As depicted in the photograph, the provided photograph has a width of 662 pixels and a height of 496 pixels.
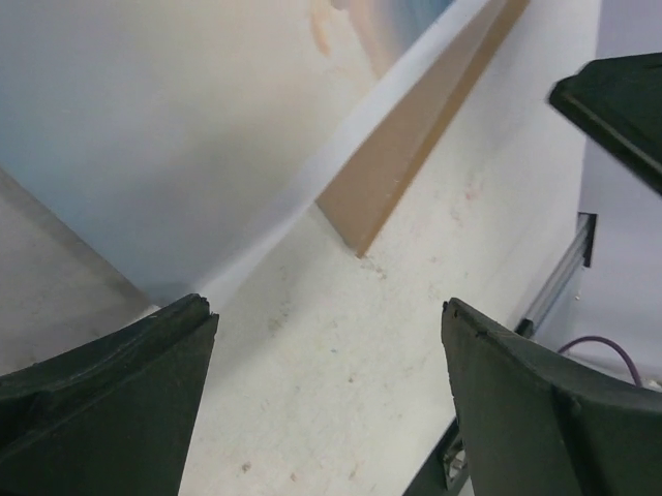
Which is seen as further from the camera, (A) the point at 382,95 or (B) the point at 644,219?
(B) the point at 644,219

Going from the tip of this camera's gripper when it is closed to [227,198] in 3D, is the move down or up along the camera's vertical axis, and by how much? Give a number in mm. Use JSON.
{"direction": "up", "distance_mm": 37}

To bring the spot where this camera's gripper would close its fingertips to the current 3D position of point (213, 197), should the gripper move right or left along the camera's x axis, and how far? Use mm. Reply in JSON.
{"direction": "left", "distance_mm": 39}

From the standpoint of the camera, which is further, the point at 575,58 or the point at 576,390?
the point at 575,58

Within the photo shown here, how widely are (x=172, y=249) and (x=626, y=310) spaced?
70.6 cm

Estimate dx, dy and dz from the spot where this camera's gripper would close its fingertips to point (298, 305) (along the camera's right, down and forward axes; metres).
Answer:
(-0.013, 0.008, 0.063)

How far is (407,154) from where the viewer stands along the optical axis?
239 mm

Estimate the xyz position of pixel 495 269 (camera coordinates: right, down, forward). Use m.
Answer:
(0.147, 0.019, 0.394)

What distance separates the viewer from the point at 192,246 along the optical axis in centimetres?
15.9

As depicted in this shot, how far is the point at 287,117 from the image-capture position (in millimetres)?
172

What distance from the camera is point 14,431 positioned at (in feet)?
0.20

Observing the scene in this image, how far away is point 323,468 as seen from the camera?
269 mm

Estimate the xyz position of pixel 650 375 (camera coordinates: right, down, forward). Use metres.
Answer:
(0.503, 0.201, 0.684)

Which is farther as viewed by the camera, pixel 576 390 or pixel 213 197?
pixel 213 197

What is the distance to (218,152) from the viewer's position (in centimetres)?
15.5

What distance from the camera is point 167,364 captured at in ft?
0.36

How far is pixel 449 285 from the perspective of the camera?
0.33 metres

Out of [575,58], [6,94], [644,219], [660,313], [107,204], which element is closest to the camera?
[6,94]

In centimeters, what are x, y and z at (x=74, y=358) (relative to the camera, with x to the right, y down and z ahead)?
(-5.2, 2.2, 9.1)

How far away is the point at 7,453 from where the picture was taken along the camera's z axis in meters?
0.06

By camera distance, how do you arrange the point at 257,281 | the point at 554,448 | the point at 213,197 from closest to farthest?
the point at 554,448 < the point at 213,197 < the point at 257,281

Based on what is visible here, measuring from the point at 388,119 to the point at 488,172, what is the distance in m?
0.14

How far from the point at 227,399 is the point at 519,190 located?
0.31 metres

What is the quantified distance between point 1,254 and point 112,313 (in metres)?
0.04

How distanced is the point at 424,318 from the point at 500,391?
0.23 meters

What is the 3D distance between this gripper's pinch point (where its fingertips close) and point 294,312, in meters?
0.07
